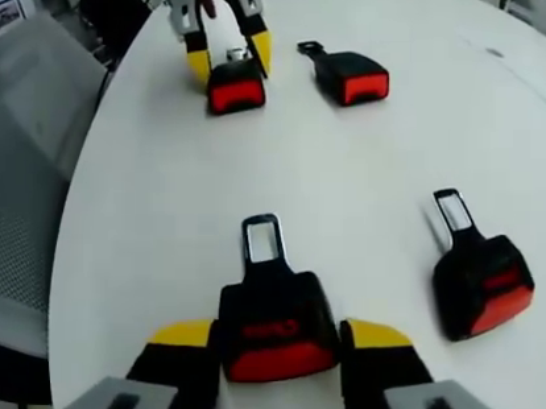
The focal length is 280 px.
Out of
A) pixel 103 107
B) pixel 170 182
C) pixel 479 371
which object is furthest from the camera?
pixel 103 107

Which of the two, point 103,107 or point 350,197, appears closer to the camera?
point 350,197

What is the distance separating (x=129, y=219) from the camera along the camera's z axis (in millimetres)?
181

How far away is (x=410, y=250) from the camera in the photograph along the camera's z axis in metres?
0.14

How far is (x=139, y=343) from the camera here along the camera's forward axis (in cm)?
12.8

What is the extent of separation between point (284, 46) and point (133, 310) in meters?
0.34

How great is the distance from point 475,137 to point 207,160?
226mm

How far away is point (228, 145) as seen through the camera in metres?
0.21

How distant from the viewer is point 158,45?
419 millimetres

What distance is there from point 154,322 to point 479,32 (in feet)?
2.21

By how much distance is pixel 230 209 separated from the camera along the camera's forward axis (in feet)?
0.58

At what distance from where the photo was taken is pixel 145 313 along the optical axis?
0.456 feet

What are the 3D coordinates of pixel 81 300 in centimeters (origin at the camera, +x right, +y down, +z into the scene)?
(-12.8, 6.5, 14.6)

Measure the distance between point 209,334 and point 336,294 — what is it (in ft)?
0.23

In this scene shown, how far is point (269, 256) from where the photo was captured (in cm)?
15.2

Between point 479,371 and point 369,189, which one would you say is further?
point 369,189

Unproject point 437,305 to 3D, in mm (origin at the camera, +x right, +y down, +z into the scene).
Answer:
(86, 53, 122)

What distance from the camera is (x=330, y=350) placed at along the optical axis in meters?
0.10

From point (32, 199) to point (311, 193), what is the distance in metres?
0.25

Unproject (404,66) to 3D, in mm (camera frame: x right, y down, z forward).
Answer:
(151, -158, 267)

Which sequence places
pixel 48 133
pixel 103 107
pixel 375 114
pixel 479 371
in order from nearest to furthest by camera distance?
1. pixel 479 371
2. pixel 375 114
3. pixel 48 133
4. pixel 103 107

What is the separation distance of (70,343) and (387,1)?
756 millimetres

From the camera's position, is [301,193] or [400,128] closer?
[301,193]
